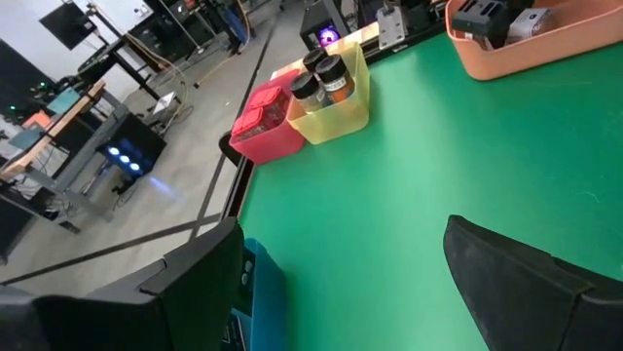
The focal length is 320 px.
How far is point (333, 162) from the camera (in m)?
0.500
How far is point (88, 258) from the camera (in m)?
2.727
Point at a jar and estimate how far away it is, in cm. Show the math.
Position in the image: (332, 71)
Edge pixels: (326, 58), (346, 98)
Size in pixels = √((346 - 326)² + (98 - 58)²) = 45 px
Real size ≈ 6.8 cm
Depth = focal length × real size / size in pixels = 320 × 6.8 / 45 = 48.4 cm
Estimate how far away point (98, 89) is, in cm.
313.2
